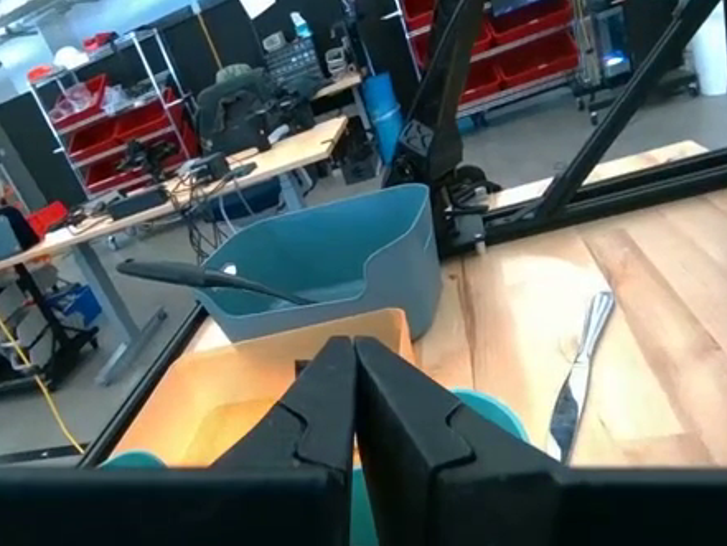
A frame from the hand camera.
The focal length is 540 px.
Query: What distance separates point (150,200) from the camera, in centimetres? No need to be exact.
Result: roughly 216 centimetres
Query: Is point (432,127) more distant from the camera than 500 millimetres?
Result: yes
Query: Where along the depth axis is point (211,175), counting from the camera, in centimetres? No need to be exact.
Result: roughly 222 centimetres
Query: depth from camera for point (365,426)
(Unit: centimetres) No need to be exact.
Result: roughly 9 centimetres
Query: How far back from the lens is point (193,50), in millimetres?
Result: roughly 4164 millimetres
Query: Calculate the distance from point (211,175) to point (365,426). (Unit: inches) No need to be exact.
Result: roughly 89 inches
